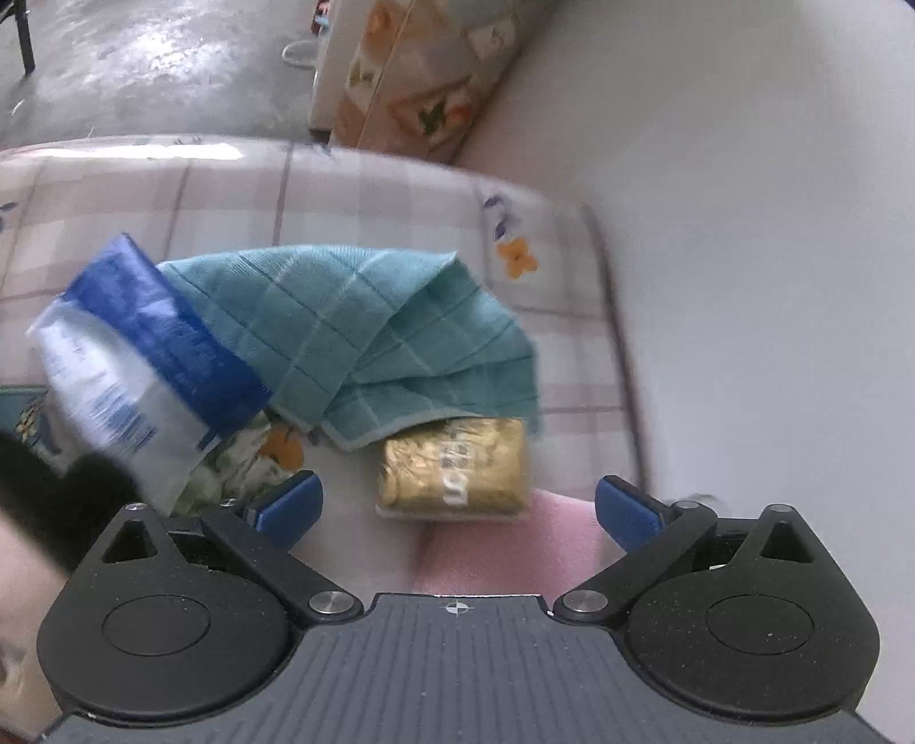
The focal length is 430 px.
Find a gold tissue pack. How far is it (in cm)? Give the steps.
Position in the image: (458, 469)
Opposite edges: (382, 469), (526, 467)
Size in the image = sqrt((526 - 382)**2 + (469 - 467)**2) = 144 px
Real size ~ 6.8 cm
Depth = focal length * real size / size in the image = 430 * 6.8 / 144 = 20.3 cm
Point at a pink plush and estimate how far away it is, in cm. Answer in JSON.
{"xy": [544, 554], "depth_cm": 21.6}
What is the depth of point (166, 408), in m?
0.141
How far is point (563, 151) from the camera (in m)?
0.398
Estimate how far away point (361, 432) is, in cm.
21.0
